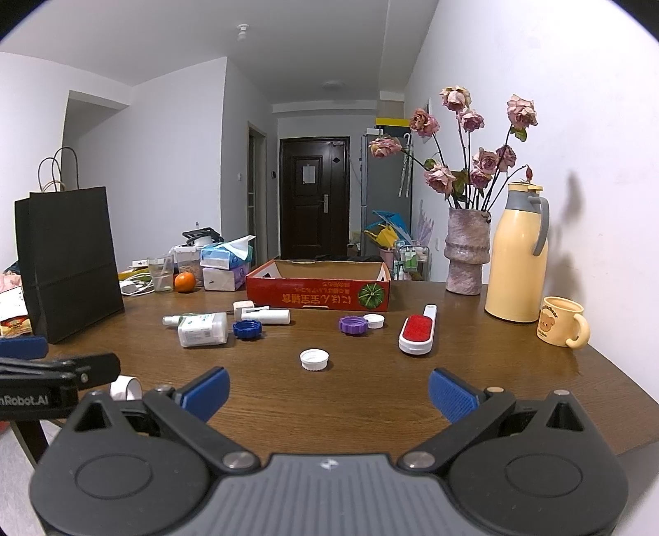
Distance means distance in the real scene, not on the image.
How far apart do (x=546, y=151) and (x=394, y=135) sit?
9.009 ft

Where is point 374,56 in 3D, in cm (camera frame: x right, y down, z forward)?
(48.9, -268.1, 260.6)

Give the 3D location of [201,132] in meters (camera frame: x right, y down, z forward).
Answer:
(-1.356, -1.728, 2.673)

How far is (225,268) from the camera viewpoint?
2.656 feet

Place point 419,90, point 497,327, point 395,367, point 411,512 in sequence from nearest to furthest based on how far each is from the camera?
1. point 411,512
2. point 395,367
3. point 497,327
4. point 419,90

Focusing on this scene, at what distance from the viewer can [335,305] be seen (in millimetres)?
684

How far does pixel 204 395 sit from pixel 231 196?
3434mm

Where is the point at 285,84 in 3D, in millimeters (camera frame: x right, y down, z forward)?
(-627, -2939, 3466)

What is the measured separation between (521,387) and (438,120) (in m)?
2.15

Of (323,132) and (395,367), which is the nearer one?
(395,367)

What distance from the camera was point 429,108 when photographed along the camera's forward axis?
80.51 inches

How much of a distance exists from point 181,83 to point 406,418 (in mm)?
3768

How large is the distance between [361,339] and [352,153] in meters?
4.79

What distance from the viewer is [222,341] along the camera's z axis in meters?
0.50

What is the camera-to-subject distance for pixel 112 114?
260.2cm

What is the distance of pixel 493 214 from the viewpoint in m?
1.14

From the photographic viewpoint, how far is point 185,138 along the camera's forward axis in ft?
8.82

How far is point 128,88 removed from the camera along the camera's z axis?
2480mm

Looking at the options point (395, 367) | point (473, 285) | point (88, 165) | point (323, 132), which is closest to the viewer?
point (395, 367)

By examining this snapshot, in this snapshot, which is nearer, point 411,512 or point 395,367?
point 411,512

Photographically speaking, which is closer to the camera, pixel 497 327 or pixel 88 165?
pixel 497 327

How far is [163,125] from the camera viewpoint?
2.65 meters

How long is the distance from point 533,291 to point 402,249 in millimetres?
1734
